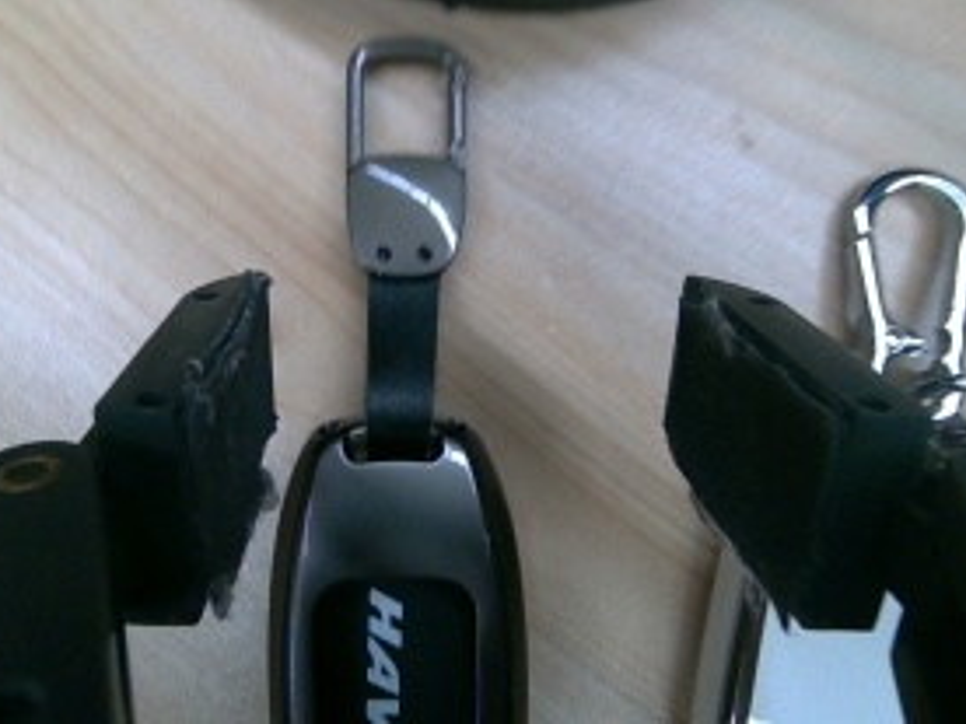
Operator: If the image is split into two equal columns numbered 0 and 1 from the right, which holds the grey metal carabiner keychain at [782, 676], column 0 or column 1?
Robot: Column 0
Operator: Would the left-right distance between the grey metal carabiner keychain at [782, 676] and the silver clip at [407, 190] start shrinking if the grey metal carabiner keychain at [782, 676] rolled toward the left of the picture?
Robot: Yes
